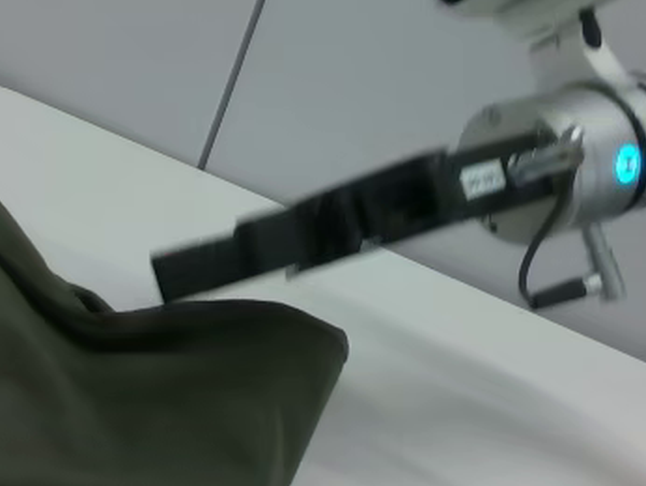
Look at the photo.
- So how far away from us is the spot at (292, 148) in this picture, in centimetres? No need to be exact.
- The spot at (292, 148) sits about 84 centimetres away.
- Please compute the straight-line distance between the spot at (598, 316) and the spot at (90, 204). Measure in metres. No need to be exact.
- Straight line: 0.37 metres.
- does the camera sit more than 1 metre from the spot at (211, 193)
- No.
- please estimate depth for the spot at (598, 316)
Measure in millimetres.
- Depth: 824 millimetres.
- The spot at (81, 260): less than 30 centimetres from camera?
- No.
